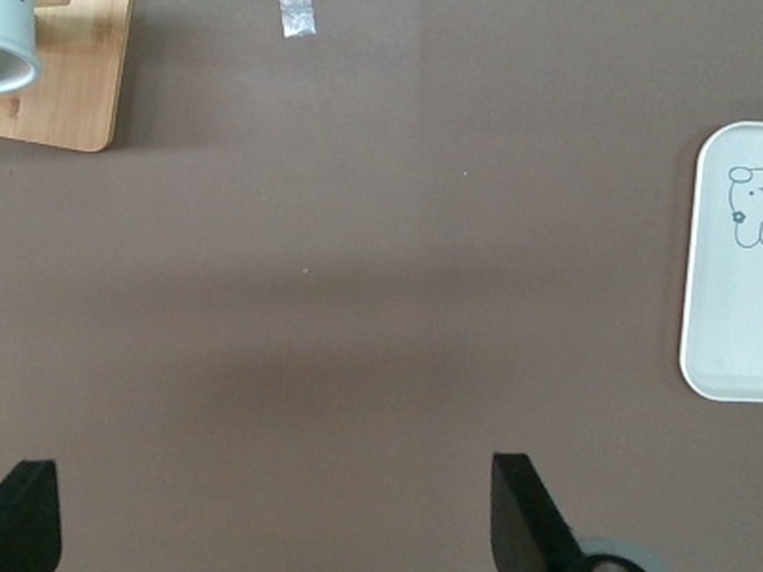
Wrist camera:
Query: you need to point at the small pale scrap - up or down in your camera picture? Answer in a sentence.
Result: Aiming the end effector at the small pale scrap requires, in the camera image, a move up.
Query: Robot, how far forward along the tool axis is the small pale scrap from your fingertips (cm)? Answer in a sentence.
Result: Moving straight along its axis, the tool tip reaches the level of the small pale scrap after 40.9 centimetres.
